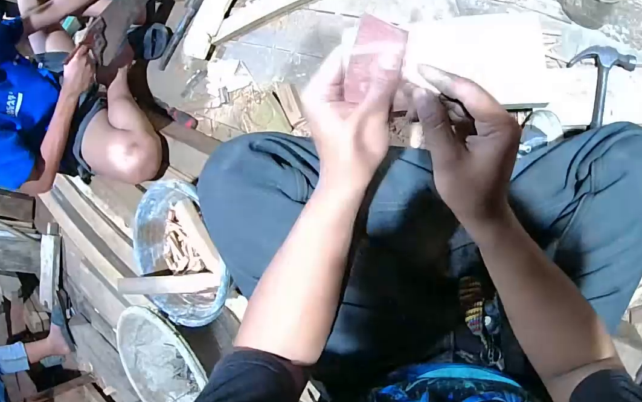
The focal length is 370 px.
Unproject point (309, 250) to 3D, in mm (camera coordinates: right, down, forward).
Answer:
(-10, 43, 322)

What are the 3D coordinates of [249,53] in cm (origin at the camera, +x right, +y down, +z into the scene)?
(-19.0, -36.3, 86.2)

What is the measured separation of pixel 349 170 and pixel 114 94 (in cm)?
85.5

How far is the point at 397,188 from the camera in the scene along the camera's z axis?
18.21 inches

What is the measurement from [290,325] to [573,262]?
0.318m

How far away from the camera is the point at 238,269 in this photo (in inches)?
16.43

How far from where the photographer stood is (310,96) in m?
0.283

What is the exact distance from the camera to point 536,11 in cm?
53.9

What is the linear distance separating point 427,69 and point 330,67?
0.073 metres

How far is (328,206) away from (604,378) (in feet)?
0.971

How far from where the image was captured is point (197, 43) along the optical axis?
2.957ft

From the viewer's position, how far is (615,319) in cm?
33.4

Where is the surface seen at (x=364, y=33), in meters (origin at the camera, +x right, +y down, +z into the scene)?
(0.028, -0.123, 0.252)

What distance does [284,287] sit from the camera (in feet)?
1.098

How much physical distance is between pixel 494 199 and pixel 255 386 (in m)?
0.256

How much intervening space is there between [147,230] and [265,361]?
442 millimetres

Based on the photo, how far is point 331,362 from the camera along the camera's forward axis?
0.455m

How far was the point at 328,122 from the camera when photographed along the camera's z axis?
281 mm
